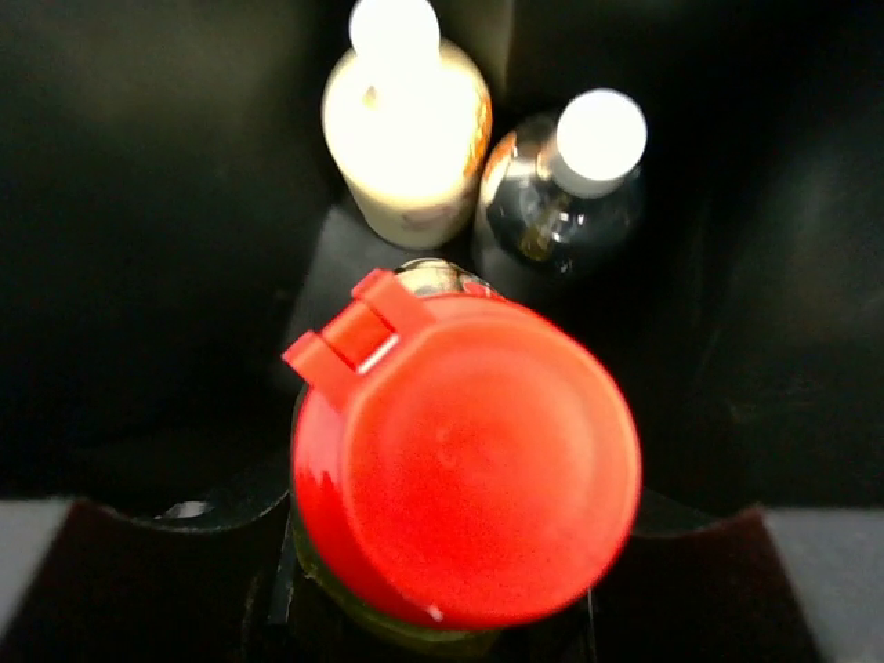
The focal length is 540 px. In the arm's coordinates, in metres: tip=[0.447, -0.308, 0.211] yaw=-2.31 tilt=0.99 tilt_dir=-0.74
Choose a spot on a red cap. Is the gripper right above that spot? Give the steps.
Red cap: at (470, 456)
Going straight down, the gripper lands at: (437, 406)
Error right in the image: about 0.004 m
Error up in the image: about -0.004 m
Image right, in the arm's axes = (cos(yaw), sin(yaw)) = (cos(-2.31), sin(-2.31)) = (-0.674, -0.739)
Image up, in the arm's axes = (-sin(yaw), cos(yaw)) = (0.739, -0.674)
Move = error right * image right + error up * image up = 0.004 * (-0.674, -0.739) + (-0.004) * (0.739, -0.674) = (-0.006, 0.000) m
Target = tip + move = (0.447, -0.308) + (-0.006, 0.000) = (0.441, -0.308) m
Length of the move = sqrt((-0.006)^2 + 0.000^2) = 0.006 m
Lined up (within 0.02 m)? 0.006 < 0.02, so yes
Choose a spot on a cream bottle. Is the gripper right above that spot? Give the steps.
Cream bottle: at (408, 138)
Going straight down, the gripper lands at: (437, 406)
Error right in the image: about -0.013 m
Error up in the image: about 0.108 m
Image right, in the arm's axes = (cos(yaw), sin(yaw)) = (cos(-2.31), sin(-2.31)) = (-0.674, -0.739)
Image up, in the arm's axes = (-sin(yaw), cos(yaw)) = (0.739, -0.674)
Move = error right * image right + error up * image up = -0.013 * (-0.674, -0.739) + 0.108 * (0.739, -0.674) = (0.089, -0.063) m
Target = tip + move = (0.447, -0.308) + (0.089, -0.063) = (0.536, -0.371) m
Length of the move = sqrt(0.089^2 + (-0.063)^2) = 0.109 m
Lined up (within 0.02 m)? 0.109 >= 0.02, so no
